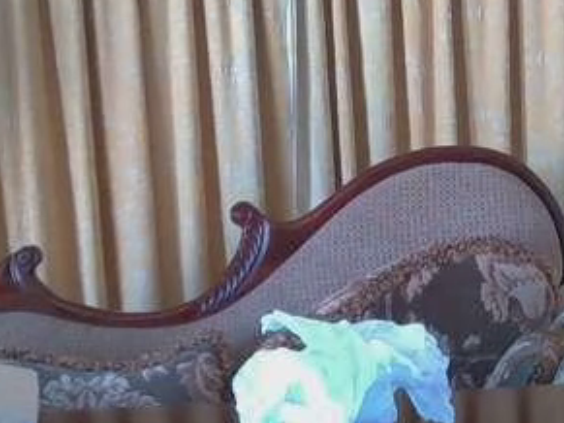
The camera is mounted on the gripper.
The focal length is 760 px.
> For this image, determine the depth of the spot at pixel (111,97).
~2.43 m
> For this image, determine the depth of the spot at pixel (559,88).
~2.41 m
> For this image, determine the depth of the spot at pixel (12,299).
~1.90 m
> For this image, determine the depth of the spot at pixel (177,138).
~2.42 m
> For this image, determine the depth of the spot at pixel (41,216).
~2.44 m
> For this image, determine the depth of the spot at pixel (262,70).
~2.41 m
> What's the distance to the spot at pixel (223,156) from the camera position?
~2.43 m
